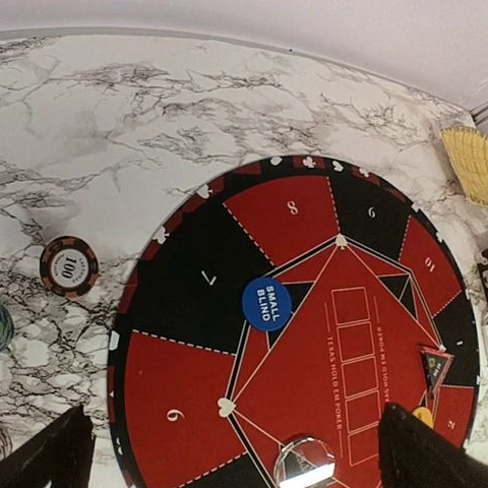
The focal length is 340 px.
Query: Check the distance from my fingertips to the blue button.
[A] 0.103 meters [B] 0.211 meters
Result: B
